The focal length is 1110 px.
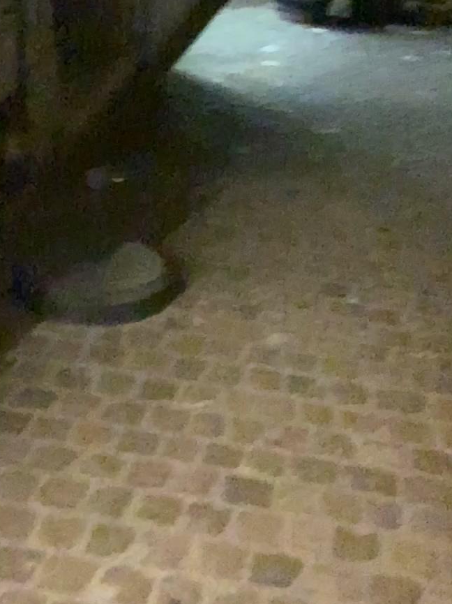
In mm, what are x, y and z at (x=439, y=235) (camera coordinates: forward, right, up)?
(3653, 695, 220)

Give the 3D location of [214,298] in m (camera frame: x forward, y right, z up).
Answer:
(3.06, -0.03, 0.01)

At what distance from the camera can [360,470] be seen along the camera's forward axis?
2382mm

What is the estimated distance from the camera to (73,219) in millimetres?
3427

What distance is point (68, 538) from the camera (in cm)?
210

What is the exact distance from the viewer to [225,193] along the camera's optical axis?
3797 millimetres

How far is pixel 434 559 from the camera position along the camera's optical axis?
2149mm

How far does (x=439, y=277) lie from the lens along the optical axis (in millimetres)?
3342

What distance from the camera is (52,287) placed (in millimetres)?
2924

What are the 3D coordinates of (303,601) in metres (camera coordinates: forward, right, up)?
(2.01, 0.13, -0.52)

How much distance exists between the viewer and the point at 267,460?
238 cm

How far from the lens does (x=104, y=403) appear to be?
253 centimetres
